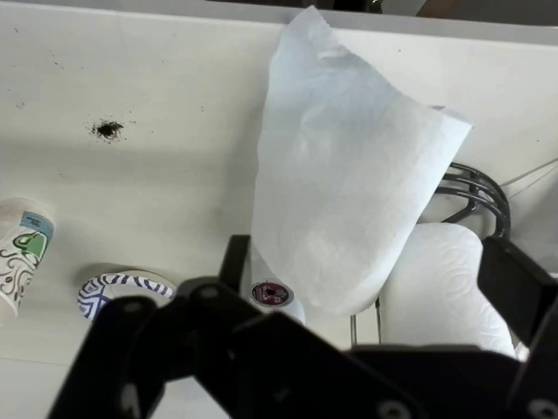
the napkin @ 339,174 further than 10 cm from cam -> yep
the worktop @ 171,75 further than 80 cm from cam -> nope
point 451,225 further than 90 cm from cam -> nope
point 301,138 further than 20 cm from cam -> yep
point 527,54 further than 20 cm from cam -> yep
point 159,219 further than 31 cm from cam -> yep
